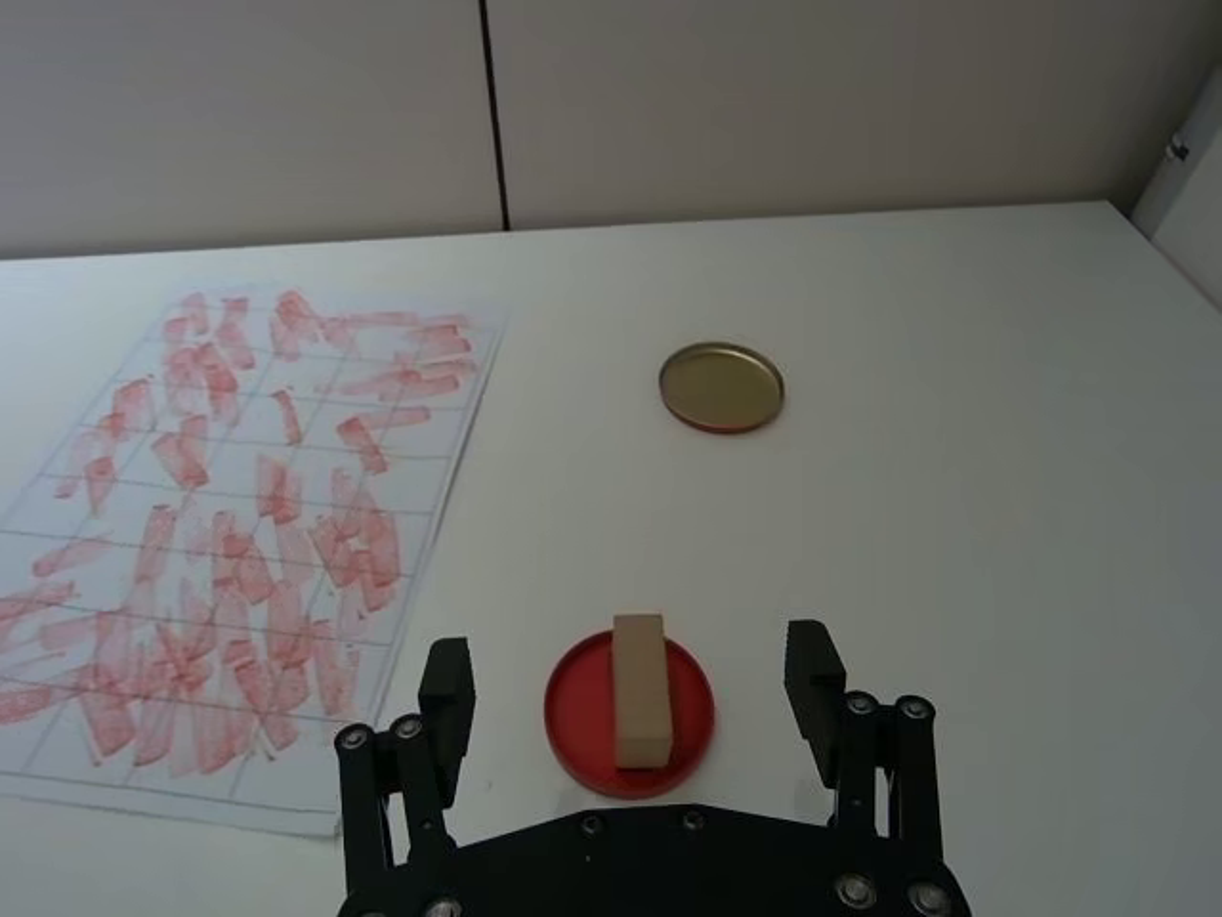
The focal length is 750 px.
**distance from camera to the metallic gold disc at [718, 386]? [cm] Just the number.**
38.7

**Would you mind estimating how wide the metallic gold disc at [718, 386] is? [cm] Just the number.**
6.3

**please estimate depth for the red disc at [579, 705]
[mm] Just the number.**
277

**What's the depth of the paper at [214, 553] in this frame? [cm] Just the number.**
32.2

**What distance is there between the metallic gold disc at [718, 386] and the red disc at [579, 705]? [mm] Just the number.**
182

